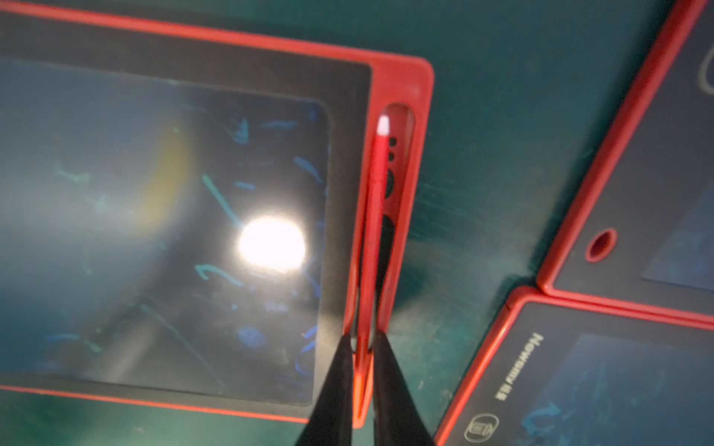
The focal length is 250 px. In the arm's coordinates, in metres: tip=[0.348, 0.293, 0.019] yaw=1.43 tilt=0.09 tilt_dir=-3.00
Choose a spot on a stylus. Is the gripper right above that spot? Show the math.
Stylus: pixel (372, 239)
Spot straight below the gripper: (370, 355)
Offset right in the image ≈ 0.000 m
Offset up in the image ≈ 0.045 m
Image right, in the arm's axes = (cos(yaw), sin(yaw)) = (cos(1.43), sin(1.43)) = (0.140, 0.990)
Image up, in the arm's axes = (-sin(yaw), cos(yaw)) = (-0.990, 0.140)
Move = offset right × image right + offset up × image up = 0.000 × (0.140, 0.990) + 0.045 × (-0.990, 0.140) = (-0.045, 0.006) m
Goal = tip + move = (0.348, 0.293) + (-0.045, 0.006) = (0.303, 0.299) m
Distance to move = √((-0.045)² + 0.006²) = 0.045 m
Lined up (within 0.02 m)? 0.045 ≥ 0.02, so no
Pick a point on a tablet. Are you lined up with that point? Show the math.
Tablet: pixel (418, 126)
Spot straight below the gripper: (370, 355)
Offset right in the image ≈ 0.010 m
Offset up in the image ≈ 0.076 m
Image right, in the arm's axes = (cos(yaw), sin(yaw)) = (cos(1.43), sin(1.43)) = (0.140, 0.990)
Image up, in the arm's axes = (-sin(yaw), cos(yaw)) = (-0.990, 0.140)
Move = offset right × image right + offset up × image up = 0.010 × (0.140, 0.990) + 0.076 × (-0.990, 0.140) = (-0.074, 0.021) m
Goal = tip + move = (0.348, 0.293) + (-0.074, 0.021) = (0.274, 0.314) m
Distance to move = √((-0.074)² + 0.021²) = 0.077 m
Lined up (within 0.02 m)? 0.077 ≥ 0.02, so no
